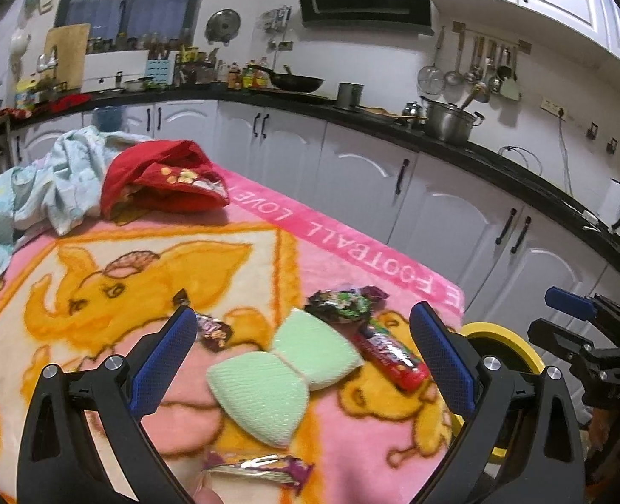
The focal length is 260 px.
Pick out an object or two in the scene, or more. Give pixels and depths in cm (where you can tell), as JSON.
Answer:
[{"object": "pink cartoon blanket", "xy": [343, 243], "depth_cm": 44.1}, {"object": "pale green sponge", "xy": [283, 371], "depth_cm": 19.1}, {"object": "light blue cloth", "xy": [45, 188]}, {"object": "small purple wrapper", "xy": [213, 328], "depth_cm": 23.7}, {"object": "long red candy wrapper", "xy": [389, 350], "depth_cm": 23.9}, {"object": "red cloth", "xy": [160, 180], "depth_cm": 33.7}]

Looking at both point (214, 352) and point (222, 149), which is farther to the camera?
point (222, 149)

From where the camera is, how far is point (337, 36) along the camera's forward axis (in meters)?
1.242

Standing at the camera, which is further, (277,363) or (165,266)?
(165,266)

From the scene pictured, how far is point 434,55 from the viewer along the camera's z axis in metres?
0.950

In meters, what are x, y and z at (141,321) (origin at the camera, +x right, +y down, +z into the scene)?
(-0.173, 0.075, 0.224)

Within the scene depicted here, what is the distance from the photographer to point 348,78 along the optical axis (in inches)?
51.87

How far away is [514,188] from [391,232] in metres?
0.476

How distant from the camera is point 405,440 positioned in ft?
0.586

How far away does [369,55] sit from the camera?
1178 mm

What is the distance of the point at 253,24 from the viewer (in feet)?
5.020

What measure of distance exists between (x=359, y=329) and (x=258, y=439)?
0.149m

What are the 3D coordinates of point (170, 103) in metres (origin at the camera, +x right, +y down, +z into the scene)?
(-0.760, -0.802, 1.111)

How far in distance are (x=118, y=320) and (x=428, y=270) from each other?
0.460 m

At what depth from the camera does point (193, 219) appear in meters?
0.406

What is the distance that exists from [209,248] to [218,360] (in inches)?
7.09

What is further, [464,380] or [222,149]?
[222,149]

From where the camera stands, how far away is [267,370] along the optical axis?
7.41 inches
